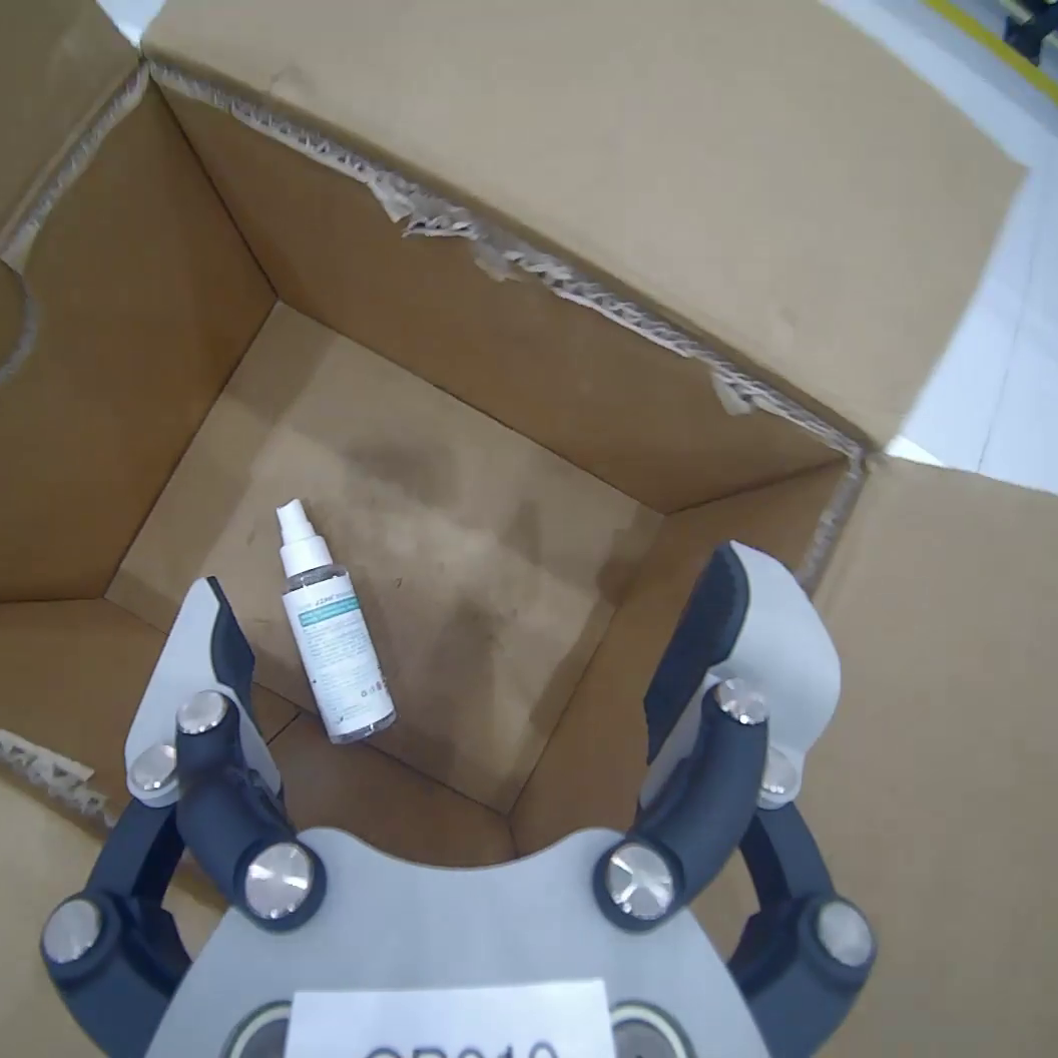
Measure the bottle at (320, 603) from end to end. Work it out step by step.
True span: about 13.7 cm
Edges: (286, 504), (366, 737)
Span in pixels = sqrt((366 - 286)^2 + (737 - 504)^2) = 246 px
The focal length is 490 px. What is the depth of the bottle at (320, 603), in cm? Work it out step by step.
Distance from the camera = focal length * true span / span in pixels = 490 * 13.7 / 246 = 27.3 cm
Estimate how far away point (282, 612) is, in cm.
29.7
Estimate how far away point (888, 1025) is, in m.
0.119
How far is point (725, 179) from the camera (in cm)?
15.7
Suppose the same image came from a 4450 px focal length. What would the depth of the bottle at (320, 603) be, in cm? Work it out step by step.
Distance from the camera = focal length * true span / span in pixels = 4450 * 13.7 / 246 = 247.8 cm
